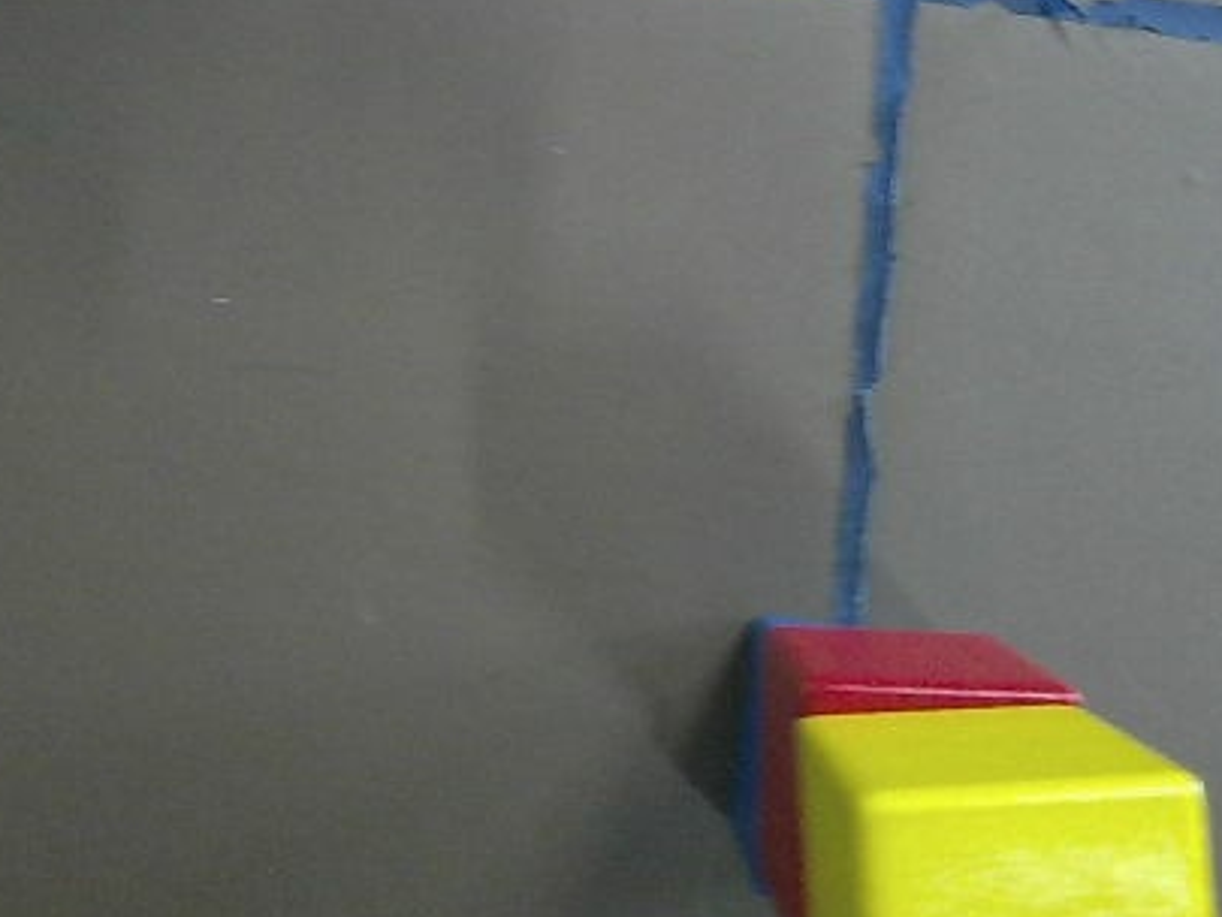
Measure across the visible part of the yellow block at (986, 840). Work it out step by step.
Physical size: about 6.1 cm
Endpoints: (807, 840), (1208, 840)
Size in the image = 1208 - 807 = 401 px
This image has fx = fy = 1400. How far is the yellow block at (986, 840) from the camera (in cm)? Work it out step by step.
Depth = focal length * physical size / size in the image = 1400 * 6.1 / 401 = 21.3 cm
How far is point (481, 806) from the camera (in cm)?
32.9
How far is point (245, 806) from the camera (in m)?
0.322
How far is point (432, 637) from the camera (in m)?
0.330
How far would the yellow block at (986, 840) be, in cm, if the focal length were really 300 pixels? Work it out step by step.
Depth = focal length * physical size / size in the image = 300 * 6.1 / 401 = 4.6 cm
